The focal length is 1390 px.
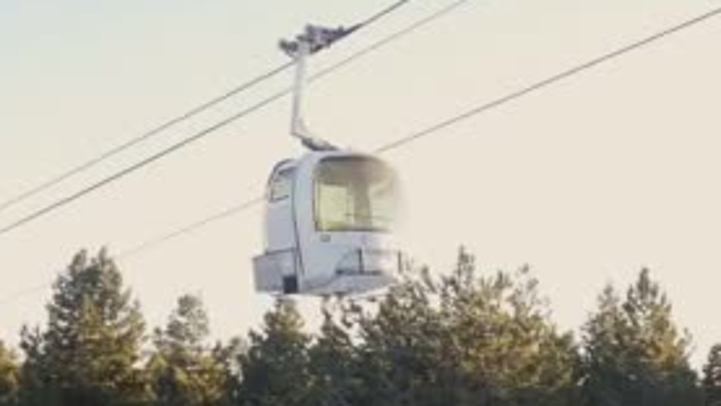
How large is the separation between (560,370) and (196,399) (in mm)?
20278

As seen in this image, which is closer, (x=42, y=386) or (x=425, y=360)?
(x=425, y=360)

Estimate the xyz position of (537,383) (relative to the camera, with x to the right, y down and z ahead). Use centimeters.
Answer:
(450, 460, 3495)

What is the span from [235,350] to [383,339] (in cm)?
3364

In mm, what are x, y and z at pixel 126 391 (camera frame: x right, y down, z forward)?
(-9370, 7580, 56014)

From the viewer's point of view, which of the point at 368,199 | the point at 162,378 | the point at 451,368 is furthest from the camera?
the point at 162,378

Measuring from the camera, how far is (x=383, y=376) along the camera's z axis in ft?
114

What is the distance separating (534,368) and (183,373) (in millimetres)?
21471

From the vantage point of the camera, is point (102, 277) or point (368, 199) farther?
point (102, 277)

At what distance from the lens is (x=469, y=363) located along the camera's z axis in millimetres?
34599

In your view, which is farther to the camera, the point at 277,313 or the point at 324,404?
the point at 277,313

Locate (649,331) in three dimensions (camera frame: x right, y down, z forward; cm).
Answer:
(876, 391, 4161)

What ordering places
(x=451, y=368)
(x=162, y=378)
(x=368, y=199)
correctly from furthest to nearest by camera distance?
(x=162, y=378), (x=451, y=368), (x=368, y=199)

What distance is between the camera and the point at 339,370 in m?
36.9

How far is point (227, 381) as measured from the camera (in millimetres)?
58850

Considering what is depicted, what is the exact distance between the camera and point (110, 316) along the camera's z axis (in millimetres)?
58641

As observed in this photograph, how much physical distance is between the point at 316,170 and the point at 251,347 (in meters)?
42.7

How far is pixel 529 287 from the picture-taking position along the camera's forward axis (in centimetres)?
3660

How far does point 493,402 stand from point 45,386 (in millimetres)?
26536

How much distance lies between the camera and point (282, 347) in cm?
5809

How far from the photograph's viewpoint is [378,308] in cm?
3705

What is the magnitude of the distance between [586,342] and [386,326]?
1063 centimetres

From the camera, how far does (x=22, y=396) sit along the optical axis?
56199 mm
